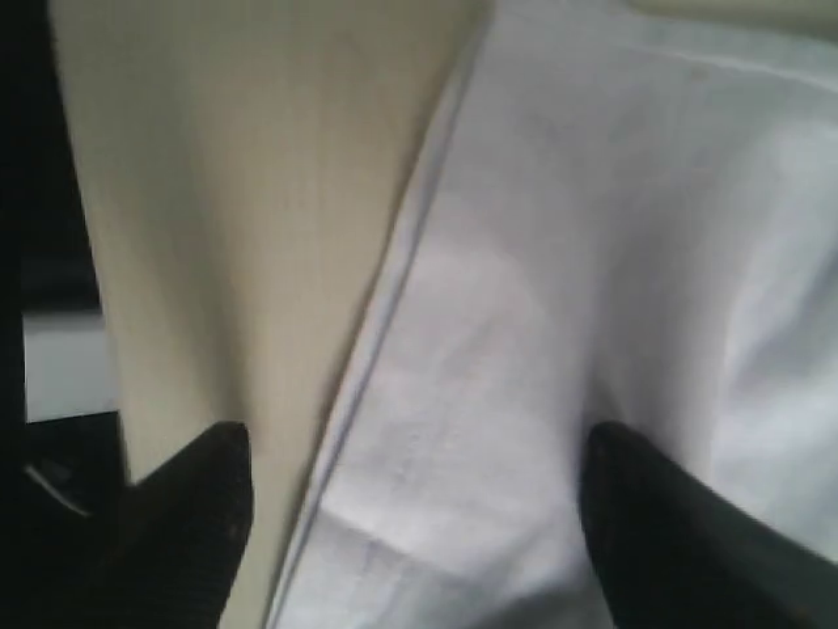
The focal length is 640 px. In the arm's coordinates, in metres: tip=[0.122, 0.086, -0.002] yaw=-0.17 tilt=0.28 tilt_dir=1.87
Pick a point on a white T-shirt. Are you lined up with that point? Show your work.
White T-shirt: at (589, 262)
Where the gripper would land: (420, 444)
Offset right in the picture ≈ 0.032 m
Offset up in the picture ≈ 0.037 m
Picture right, in the arm's axes = (cos(yaw), sin(yaw)) = (cos(-0.17), sin(-0.17)) = (0.986, -0.169)
Picture up, in the arm's axes = (-sin(yaw), cos(yaw)) = (0.169, 0.986)
Move = offset right * picture right + offset up * picture up = 0.032 * (0.986, -0.169) + 0.037 * (0.169, 0.986) = (0.038, 0.031) m
New position = tip + move = (0.122, 0.086) + (0.038, 0.031) = (0.160, 0.117) m
Length of the move = sqrt(0.038^2 + 0.031^2) = 0.049 m
Lined up (within 0.02 m)? 0.049 >= 0.02, so no
